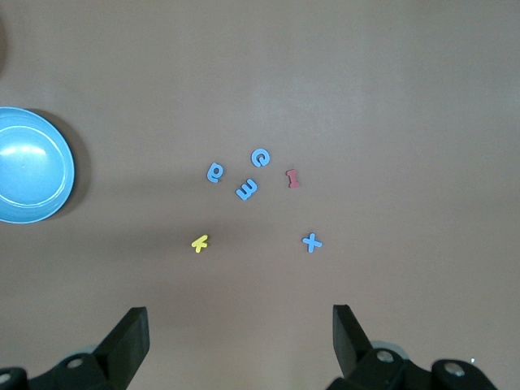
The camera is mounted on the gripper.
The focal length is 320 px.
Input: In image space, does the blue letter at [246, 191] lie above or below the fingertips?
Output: The blue letter at [246, 191] appears above the fingertips in the photo.
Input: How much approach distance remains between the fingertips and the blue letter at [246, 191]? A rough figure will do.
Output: Along where the gripper points, the separation between its tips and the blue letter at [246, 191] is 0.41 m.
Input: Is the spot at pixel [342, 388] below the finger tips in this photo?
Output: Yes.
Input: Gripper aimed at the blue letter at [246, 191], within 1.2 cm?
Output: No.
